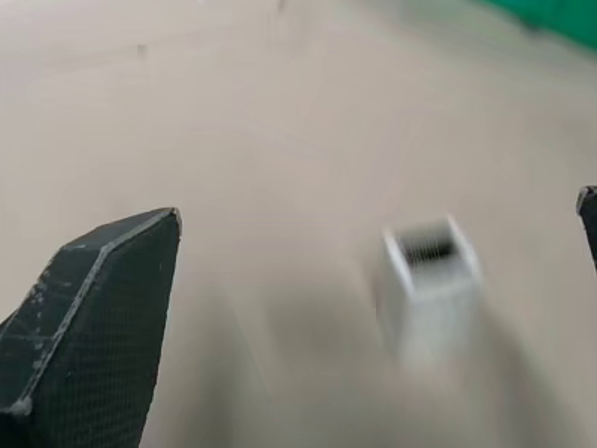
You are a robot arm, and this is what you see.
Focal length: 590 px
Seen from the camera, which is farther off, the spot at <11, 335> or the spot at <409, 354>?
the spot at <409, 354>
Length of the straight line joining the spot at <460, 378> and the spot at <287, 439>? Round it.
0.04 metres
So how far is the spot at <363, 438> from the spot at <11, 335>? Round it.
0.09 metres
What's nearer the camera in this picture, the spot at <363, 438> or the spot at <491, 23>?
the spot at <363, 438>
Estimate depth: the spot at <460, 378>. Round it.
0.14 metres
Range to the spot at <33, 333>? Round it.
0.06 metres
